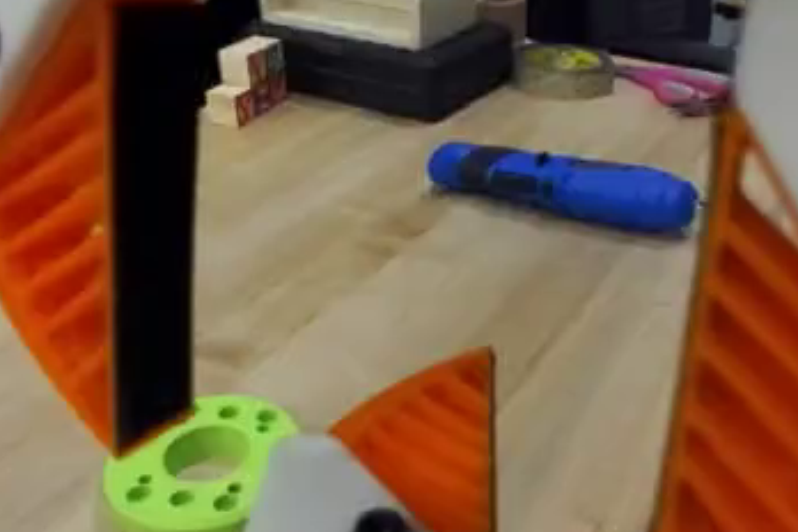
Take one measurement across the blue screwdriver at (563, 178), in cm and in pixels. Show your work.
Actual span: about 4.2 cm
Edges: (557, 213), (568, 157)
Apparent span = sqrt((568 - 557)^2 + (213 - 157)^2) = 57 px
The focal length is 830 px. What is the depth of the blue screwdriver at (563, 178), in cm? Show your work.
Distance = focal length * actual span / apparent span = 830 * 4.2 / 57 = 61.2 cm
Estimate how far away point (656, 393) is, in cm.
46.0
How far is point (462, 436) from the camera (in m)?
0.133
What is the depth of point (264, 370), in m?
0.464
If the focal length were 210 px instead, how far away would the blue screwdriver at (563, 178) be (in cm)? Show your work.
Distance = focal length * actual span / apparent span = 210 * 4.2 / 57 = 15.5 cm
